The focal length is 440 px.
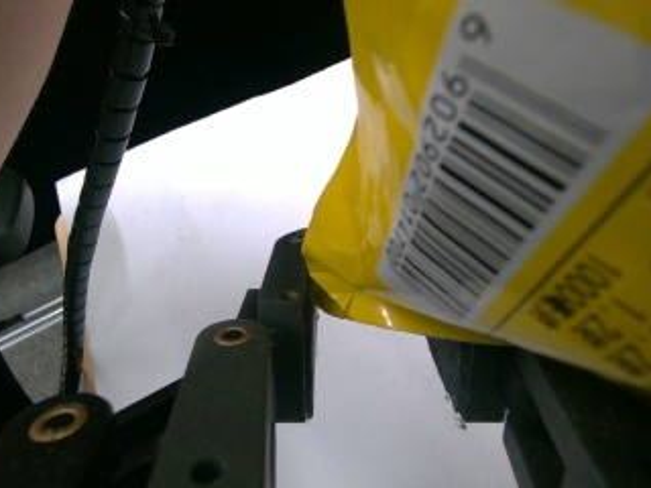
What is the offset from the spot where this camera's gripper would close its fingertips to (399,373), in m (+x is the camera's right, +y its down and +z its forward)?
(0.024, 0.055, 0.096)

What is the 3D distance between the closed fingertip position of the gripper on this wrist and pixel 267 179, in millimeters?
216

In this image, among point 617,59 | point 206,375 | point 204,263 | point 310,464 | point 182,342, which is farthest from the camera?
point 204,263

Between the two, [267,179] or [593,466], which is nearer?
[593,466]

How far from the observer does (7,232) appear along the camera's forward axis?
23.3cm

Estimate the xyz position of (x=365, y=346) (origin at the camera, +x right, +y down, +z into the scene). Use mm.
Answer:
(20, 51, 220)

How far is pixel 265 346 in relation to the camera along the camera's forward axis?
0.070 m

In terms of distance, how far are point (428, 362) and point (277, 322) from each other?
0.480ft

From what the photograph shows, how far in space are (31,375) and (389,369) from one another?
1142 millimetres

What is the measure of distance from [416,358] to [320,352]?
0.155 feet

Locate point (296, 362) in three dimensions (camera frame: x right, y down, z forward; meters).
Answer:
(-0.005, 0.022, 0.081)

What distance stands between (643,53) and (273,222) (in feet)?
0.839

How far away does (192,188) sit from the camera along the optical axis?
32.4cm

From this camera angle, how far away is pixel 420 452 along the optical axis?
0.603ft

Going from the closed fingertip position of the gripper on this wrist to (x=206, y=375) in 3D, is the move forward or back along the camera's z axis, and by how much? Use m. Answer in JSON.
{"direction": "back", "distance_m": 0.048}

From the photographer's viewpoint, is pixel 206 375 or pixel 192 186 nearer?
pixel 206 375

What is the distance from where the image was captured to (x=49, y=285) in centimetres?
119.1

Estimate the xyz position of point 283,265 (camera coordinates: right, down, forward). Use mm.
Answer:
(-9, 5, 95)

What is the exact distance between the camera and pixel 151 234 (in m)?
0.300

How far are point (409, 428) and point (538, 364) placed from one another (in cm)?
14.1

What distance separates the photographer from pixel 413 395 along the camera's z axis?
200 millimetres

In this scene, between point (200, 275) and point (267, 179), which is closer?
point (200, 275)

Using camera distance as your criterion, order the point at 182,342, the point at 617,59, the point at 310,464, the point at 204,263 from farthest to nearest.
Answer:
the point at 204,263, the point at 182,342, the point at 310,464, the point at 617,59

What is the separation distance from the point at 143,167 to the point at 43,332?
99.9 centimetres

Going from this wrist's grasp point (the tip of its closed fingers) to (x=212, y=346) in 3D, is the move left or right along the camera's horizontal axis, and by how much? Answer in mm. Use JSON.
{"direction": "left", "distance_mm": 29}

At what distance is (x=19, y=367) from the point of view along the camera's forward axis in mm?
1069

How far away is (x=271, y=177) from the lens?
317 millimetres
